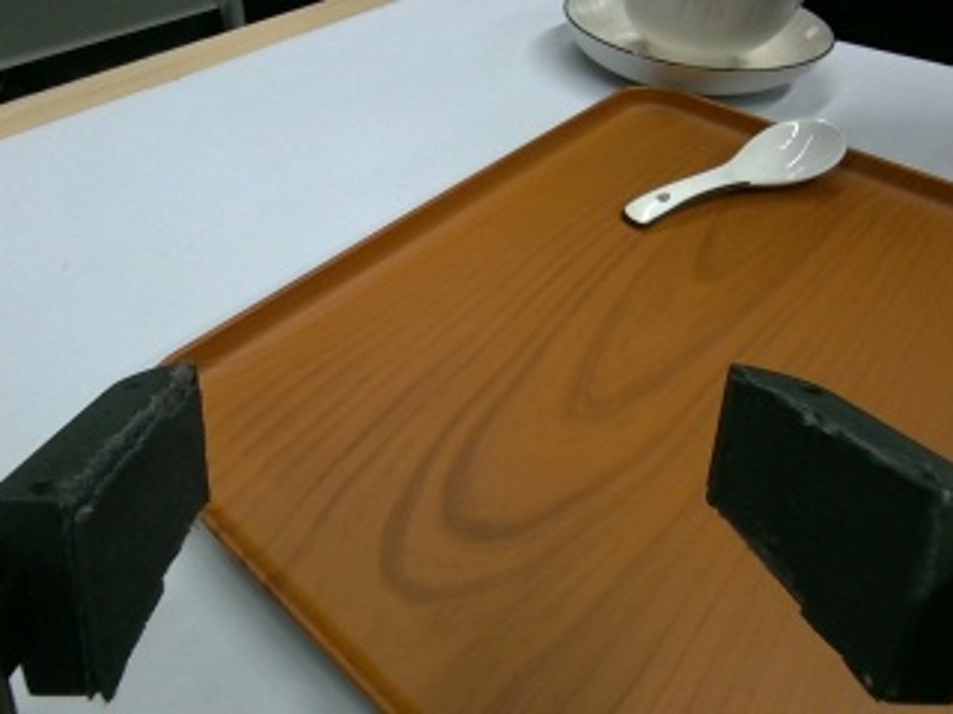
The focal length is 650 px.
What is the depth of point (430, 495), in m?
0.214
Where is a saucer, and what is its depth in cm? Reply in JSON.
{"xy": [716, 78], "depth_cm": 39.4}
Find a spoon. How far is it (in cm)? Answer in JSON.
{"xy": [748, 162], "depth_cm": 34.2}
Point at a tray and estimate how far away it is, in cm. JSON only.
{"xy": [546, 415], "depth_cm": 23.7}
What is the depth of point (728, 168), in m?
0.339
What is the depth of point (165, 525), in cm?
8.0
